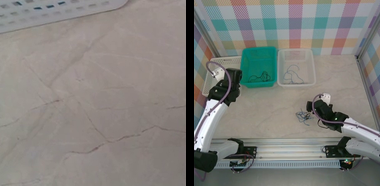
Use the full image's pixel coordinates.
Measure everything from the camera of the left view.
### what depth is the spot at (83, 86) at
26.5 centimeters

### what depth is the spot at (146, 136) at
22.9 centimeters

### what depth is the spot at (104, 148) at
23.6 centimeters

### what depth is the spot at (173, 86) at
23.9 centimeters

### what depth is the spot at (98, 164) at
23.3 centimeters

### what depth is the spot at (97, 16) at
29.3 centimeters

